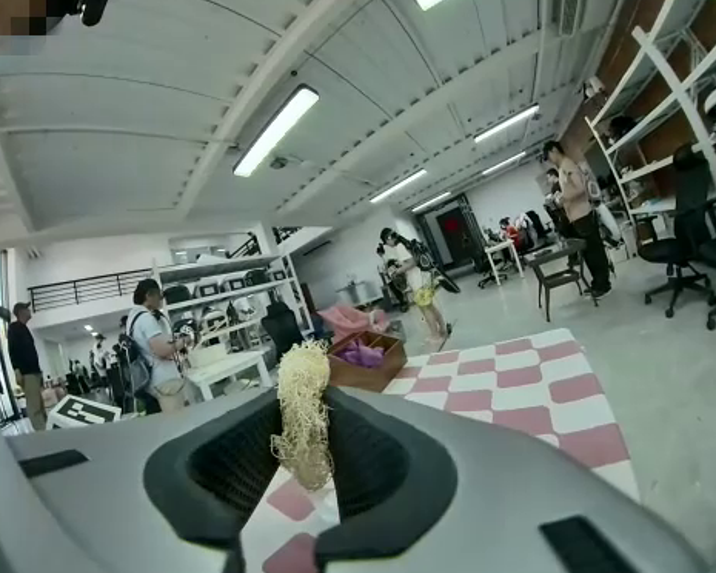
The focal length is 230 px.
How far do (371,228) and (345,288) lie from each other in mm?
1495

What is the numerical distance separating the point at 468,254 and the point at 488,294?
5.778 ft

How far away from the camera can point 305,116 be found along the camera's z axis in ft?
7.003

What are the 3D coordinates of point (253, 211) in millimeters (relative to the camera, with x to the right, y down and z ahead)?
(-1890, -1382, 3834)

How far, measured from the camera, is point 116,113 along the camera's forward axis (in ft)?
3.007

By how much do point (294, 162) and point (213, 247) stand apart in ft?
21.657

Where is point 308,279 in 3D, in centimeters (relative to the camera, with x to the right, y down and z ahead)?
(-122.7, -16.9, 573.6)

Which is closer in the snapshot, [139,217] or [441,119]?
[139,217]

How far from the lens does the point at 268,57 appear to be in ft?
3.987

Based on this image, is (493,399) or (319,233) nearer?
(493,399)

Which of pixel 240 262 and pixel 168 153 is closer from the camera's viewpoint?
pixel 168 153

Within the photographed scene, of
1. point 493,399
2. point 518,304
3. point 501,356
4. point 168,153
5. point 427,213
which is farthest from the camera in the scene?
point 427,213

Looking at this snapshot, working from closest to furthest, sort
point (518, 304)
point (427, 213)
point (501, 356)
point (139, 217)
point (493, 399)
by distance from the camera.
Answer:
point (493, 399)
point (501, 356)
point (139, 217)
point (518, 304)
point (427, 213)

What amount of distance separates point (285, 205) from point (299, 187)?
0.553 metres

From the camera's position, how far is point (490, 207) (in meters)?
5.468

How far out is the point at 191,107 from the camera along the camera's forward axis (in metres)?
1.331

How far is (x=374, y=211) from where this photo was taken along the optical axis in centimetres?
515.0

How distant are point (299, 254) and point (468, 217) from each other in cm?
431.0

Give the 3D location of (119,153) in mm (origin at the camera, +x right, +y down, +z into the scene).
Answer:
(-2189, -1271, 1264)

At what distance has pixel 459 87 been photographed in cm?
231.6

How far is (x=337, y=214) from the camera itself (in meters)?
5.209

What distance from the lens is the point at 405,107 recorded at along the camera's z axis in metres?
2.589

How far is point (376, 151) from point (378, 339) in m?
3.646
